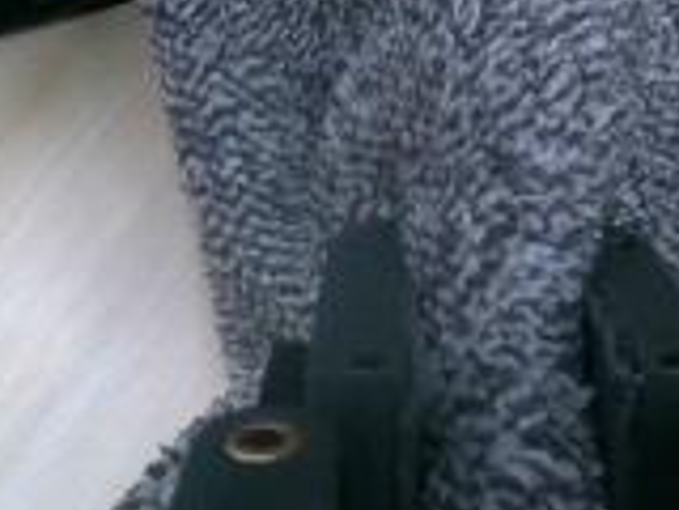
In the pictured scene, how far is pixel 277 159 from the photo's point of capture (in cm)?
11.1

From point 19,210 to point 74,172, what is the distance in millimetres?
10

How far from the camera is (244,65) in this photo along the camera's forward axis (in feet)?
0.374

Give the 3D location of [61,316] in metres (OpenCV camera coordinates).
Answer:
(-0.041, 0.009, 0.139)

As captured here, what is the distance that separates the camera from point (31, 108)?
0.151 meters

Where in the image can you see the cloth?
(494,2)

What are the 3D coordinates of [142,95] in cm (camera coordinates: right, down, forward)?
(-3.2, -2.6, 15.4)

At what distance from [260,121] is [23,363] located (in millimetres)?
53

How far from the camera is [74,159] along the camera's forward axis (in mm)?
149

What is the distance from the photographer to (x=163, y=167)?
5.90 inches

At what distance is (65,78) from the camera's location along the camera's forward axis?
15.4cm

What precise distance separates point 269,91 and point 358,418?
0.054 metres

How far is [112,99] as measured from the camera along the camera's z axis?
0.503 ft

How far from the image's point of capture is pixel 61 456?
0.131 metres

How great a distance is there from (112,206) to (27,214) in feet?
0.041
